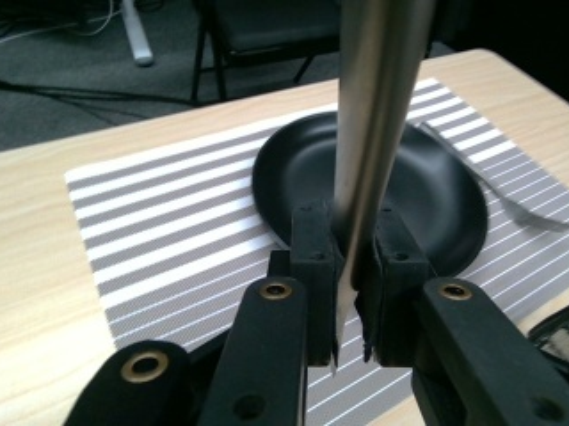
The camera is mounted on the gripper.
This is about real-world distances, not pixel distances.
The Euclidean distance from the spot at x=95, y=354 to the spot at x=157, y=307 measures 4.7 centimetres.
Of the two, the spot at x=173, y=107 and the spot at x=95, y=354, the one nearest the camera is the spot at x=95, y=354.
The camera sees the spot at x=80, y=242 at a depth of 31.8 centimetres.
Checking the spot at x=22, y=311 against the spot at x=463, y=325, the one with less depth is the spot at x=463, y=325.
Looking through the camera, the spot at x=537, y=261 is about 32.8 centimetres away.
